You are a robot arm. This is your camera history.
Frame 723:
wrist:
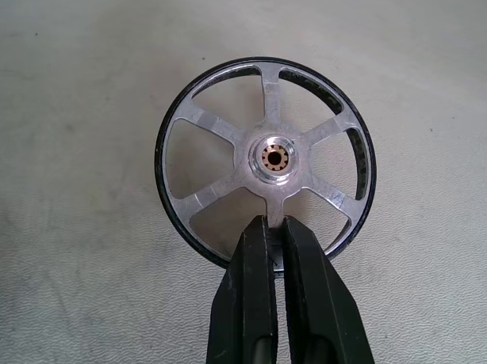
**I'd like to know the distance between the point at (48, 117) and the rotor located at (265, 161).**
I get 3.8 inches.

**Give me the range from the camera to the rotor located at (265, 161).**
Estimated at 3.9 inches.

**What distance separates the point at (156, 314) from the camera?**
I'd estimate 4.2 inches.

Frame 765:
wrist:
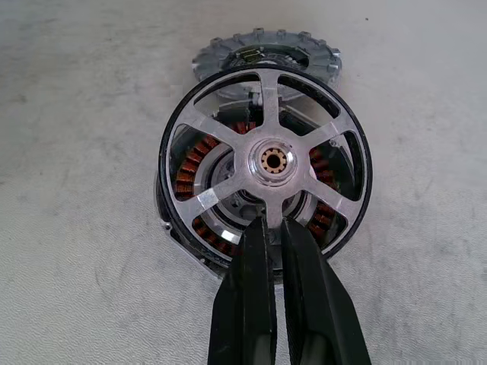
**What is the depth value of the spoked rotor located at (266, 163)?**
Roughly 4.0 inches.

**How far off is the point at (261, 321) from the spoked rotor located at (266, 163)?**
Roughly 2.1 inches in a straight line.

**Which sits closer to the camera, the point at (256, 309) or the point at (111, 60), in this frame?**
The point at (256, 309) is nearer the lens.

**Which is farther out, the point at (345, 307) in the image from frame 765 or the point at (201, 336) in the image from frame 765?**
The point at (201, 336) in the image from frame 765 lies farther out.

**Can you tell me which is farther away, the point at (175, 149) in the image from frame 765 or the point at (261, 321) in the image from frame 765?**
The point at (175, 149) in the image from frame 765 sits farther back.

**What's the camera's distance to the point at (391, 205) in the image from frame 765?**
I'd estimate 6.3 inches.

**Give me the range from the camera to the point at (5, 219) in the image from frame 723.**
4.4 inches.

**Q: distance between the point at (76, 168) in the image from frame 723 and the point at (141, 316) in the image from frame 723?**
approx 2.5 inches

